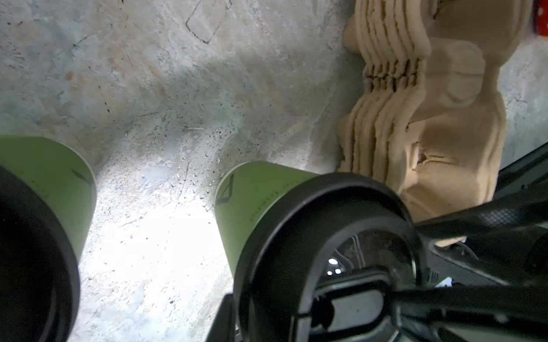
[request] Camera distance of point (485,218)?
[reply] approx. 5.1 in
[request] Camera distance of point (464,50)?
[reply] approx. 6.4 in
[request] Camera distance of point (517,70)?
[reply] approx. 12.7 in
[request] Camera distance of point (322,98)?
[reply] approx. 8.6 in
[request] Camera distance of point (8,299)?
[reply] approx. 2.1 in
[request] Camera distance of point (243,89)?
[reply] approx. 7.3 in
